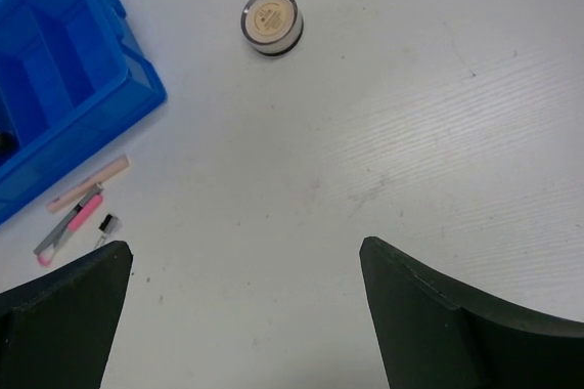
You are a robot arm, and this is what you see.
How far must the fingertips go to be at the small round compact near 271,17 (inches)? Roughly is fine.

About 13 inches.

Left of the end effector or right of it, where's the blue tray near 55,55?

Left.

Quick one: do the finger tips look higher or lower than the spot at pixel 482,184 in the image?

Lower.

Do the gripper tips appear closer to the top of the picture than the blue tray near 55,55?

No.

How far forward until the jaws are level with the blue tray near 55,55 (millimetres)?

About 357 millimetres.

